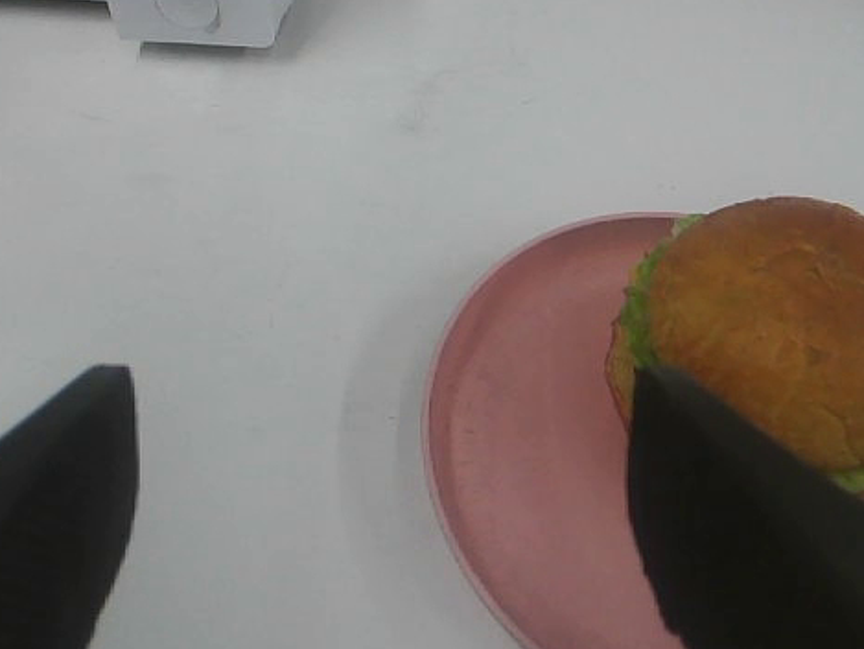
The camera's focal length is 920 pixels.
Q: From the jaws, how far left or right is the burger?
1: right 13.8 centimeters 2: left 13.8 centimeters
A: 1
Q: What's the approach-axis offset to the burger from the fingertips?
1: 16.1 centimeters 2: 7.9 centimeters
A: 1
